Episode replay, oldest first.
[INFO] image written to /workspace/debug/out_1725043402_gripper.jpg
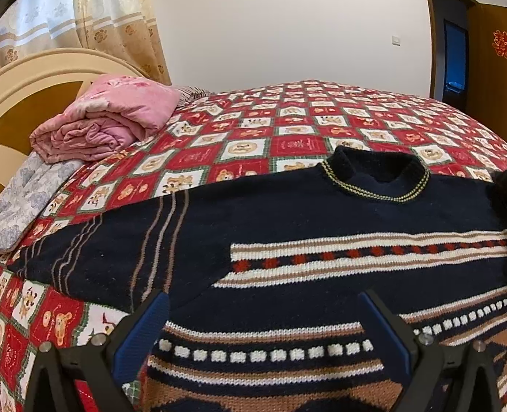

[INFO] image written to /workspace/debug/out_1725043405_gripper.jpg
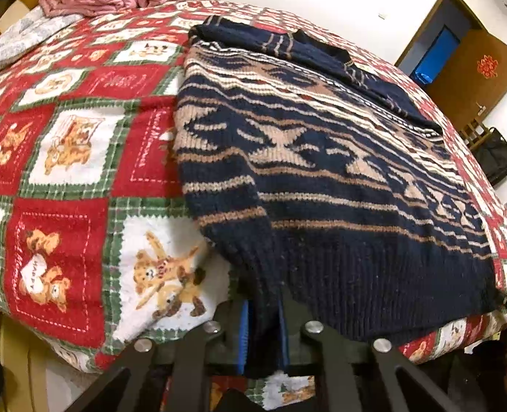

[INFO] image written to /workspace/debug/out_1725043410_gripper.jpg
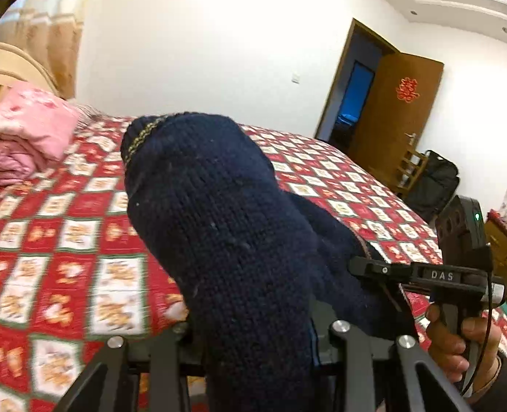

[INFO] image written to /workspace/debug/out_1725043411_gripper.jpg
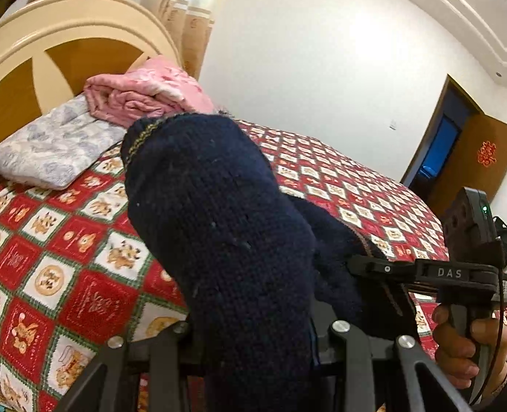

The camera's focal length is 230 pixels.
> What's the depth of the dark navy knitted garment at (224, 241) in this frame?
7.3 centimeters
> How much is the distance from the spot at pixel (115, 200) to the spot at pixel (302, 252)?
41.1 centimeters
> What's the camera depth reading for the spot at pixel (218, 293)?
6.7 centimeters
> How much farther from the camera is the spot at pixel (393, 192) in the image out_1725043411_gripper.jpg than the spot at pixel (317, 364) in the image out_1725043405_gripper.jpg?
104.4 centimeters
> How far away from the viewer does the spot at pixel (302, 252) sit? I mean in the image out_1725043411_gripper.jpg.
8.1 centimeters
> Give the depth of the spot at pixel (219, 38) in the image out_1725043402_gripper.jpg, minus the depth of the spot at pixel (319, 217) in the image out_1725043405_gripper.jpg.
134.3 centimeters
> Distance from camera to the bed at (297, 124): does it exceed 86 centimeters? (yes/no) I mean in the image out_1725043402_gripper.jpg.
no
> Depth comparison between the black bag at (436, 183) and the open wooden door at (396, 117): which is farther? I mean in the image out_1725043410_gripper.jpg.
the open wooden door
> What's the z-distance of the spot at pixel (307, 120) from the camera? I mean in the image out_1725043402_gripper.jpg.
51.8 centimeters
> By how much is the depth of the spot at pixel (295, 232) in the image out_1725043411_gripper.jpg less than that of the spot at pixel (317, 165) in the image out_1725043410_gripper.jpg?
86.2 centimeters
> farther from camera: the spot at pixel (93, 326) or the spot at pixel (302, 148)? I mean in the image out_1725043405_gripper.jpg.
the spot at pixel (302, 148)
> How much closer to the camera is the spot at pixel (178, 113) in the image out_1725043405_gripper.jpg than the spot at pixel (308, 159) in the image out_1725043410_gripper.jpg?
86.7 centimeters
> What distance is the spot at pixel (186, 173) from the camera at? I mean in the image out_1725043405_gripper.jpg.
11.4 centimeters
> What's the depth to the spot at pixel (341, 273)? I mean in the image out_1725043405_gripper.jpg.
12.3 centimeters
